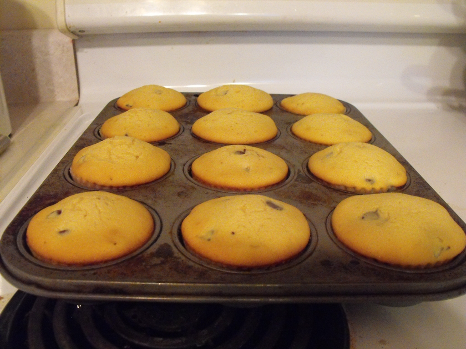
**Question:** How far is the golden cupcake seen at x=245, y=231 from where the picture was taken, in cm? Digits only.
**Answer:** 28.0

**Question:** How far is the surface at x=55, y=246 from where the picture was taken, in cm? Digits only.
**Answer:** 26.7

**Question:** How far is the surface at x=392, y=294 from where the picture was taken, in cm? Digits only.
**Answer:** 25.4

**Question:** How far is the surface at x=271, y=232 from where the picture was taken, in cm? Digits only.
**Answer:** 28.0

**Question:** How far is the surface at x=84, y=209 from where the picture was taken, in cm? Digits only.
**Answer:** 28.5

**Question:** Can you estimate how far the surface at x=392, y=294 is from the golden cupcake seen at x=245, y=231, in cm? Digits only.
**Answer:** 7.8

